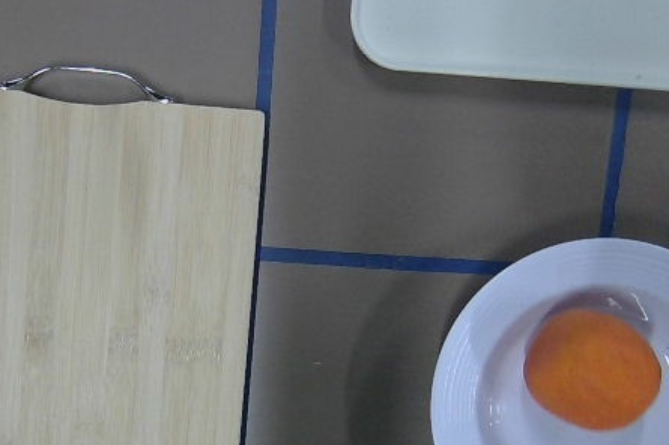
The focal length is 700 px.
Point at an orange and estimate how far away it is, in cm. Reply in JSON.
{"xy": [593, 372], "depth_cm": 43.9}
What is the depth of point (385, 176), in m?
0.475
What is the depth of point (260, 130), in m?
0.461
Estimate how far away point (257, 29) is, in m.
0.463
